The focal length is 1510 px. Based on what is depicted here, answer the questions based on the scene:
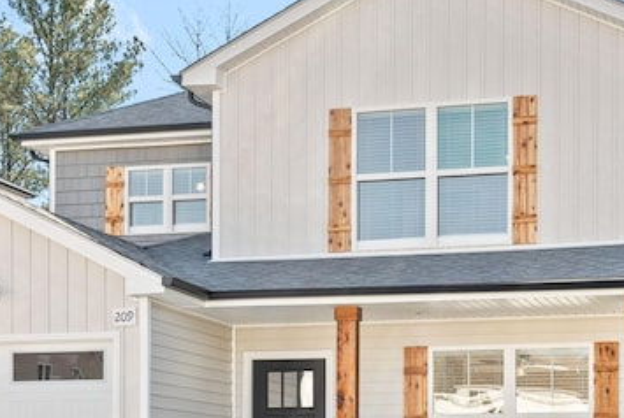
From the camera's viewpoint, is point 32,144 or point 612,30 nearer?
point 612,30

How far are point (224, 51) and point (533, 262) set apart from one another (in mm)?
4253

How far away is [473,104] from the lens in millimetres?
15991

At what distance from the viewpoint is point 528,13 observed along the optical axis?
52.5ft

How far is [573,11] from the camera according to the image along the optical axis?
15.8 m

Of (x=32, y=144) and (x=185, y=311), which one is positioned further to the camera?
(x=32, y=144)

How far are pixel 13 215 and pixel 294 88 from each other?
11.6 feet

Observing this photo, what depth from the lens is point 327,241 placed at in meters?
16.3

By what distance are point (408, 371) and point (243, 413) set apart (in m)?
2.00

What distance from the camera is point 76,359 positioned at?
1497cm

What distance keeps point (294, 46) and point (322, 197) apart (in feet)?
5.69

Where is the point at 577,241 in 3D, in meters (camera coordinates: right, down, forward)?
(2.71, 0.33, 15.48)

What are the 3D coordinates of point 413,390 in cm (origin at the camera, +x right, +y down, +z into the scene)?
(106, 189, 1569)

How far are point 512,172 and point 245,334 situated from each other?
3.44 meters

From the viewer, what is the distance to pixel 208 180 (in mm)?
18242

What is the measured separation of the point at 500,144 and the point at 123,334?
4.43 m

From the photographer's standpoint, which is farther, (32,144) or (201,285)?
(32,144)

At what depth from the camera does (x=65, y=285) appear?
14.9 metres

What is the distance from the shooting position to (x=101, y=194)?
1884 cm

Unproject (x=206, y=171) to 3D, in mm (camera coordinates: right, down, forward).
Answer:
(-1273, -456, 18262)

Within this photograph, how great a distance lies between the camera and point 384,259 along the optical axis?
15866 millimetres
